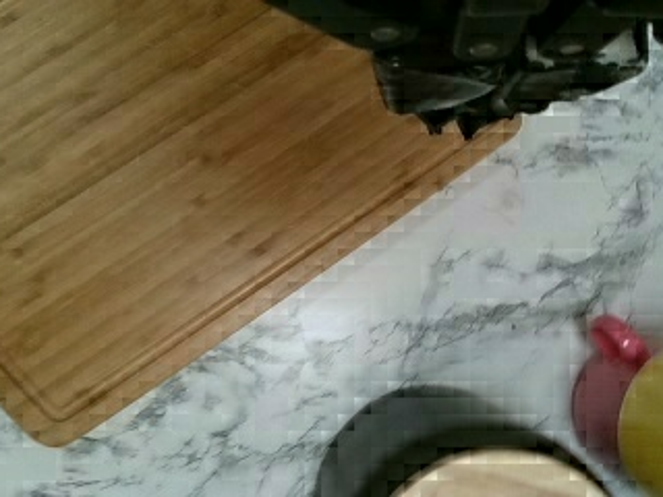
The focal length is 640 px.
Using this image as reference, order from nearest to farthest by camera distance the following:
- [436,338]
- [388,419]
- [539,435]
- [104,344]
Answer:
[539,435]
[388,419]
[104,344]
[436,338]

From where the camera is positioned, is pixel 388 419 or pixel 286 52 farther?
pixel 286 52

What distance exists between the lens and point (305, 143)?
1.458ft

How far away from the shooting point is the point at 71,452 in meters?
0.436

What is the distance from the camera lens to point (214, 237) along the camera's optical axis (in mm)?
437

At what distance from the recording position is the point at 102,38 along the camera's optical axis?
0.440m

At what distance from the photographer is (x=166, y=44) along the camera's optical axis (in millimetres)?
443

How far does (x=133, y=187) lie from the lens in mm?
435

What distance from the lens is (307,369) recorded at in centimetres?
45.2

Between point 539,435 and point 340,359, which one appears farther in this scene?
point 340,359

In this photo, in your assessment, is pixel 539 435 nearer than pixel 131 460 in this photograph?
Yes

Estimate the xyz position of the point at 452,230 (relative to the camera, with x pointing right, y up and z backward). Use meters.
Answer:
(0.088, 0.013, -0.464)

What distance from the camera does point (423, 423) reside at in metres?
0.366

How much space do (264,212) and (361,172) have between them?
73 millimetres

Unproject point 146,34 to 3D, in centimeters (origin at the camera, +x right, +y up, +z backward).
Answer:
(-12.8, 14.8, -44.2)

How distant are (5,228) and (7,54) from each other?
0.390 ft

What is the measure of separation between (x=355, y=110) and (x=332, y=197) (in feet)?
0.210

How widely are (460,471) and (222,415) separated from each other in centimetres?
19.5

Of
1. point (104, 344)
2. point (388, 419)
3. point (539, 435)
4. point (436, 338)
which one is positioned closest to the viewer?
point (539, 435)

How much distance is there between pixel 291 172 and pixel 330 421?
177 mm

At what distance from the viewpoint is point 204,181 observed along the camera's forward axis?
1.437 feet

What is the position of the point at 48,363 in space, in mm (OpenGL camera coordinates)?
(-187, -76, -427)

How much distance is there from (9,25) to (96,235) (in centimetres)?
15.6
